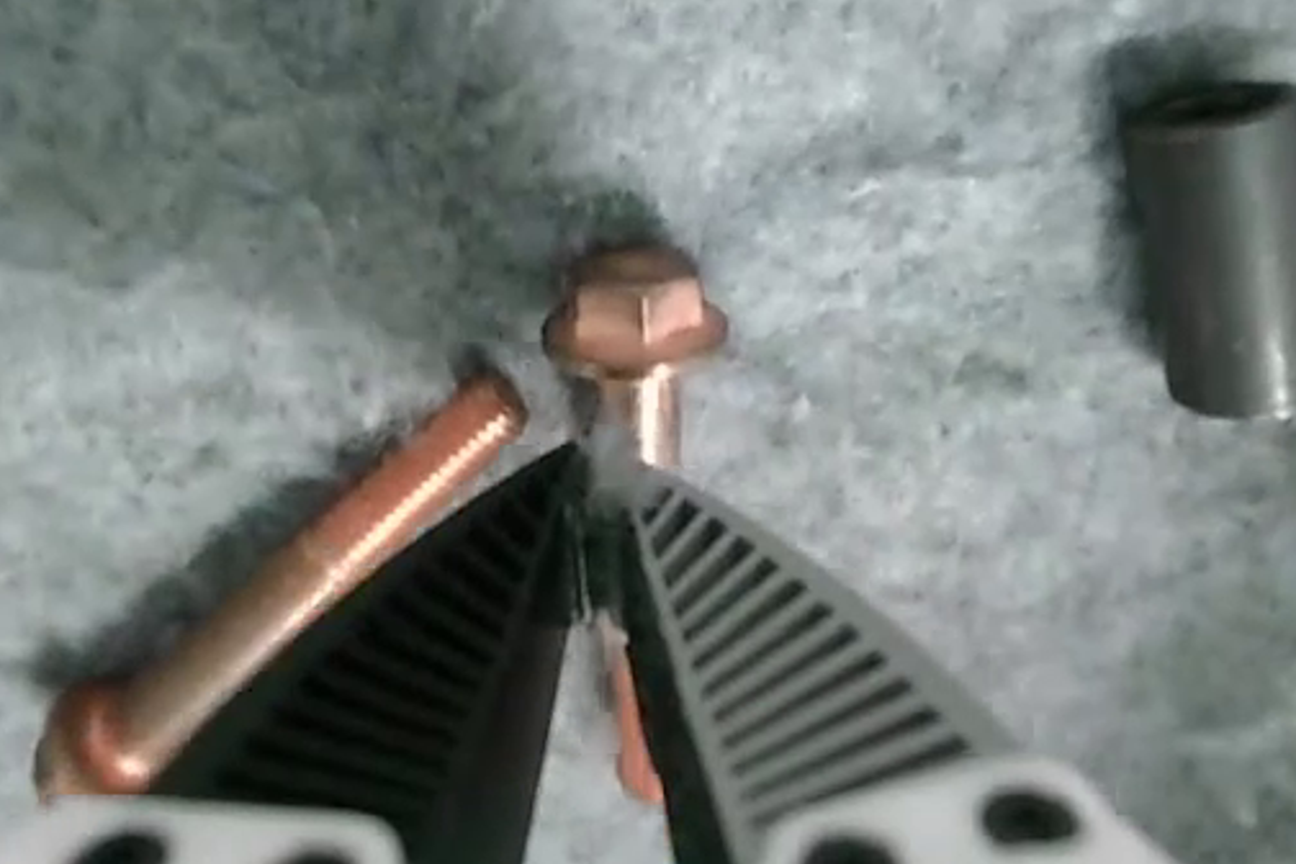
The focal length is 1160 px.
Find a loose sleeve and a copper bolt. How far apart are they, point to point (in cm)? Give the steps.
Loose sleeve: at (1230, 253), depth ≈ 12.3 cm
Copper bolt: at (633, 320), depth ≈ 12.4 cm
Difference in the image plane ≈ 6.3 cm
Depth difference = 12.4 - 12.3 = 0.1 cm
Straight-line distance = sqrt(difference in the image plane^2 + depth difference^2) = sqrt(6.3^2 + 0.1^2) = 6.3 cm
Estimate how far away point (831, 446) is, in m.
0.140
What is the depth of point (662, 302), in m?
0.125
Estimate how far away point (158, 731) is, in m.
0.139
